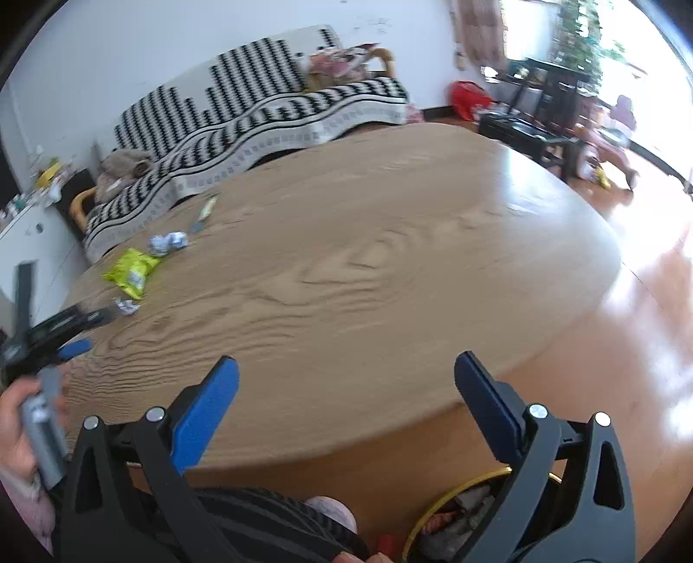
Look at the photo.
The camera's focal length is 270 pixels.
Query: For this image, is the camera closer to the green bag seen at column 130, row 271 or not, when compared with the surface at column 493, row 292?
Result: no
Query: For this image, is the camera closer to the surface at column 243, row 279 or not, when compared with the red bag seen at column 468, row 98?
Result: yes
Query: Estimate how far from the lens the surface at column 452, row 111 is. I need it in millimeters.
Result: 1840mm
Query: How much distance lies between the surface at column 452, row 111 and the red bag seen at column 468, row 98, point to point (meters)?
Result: 0.230m
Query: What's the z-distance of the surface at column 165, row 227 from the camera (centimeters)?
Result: 46.1cm
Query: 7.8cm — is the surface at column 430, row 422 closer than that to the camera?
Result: no
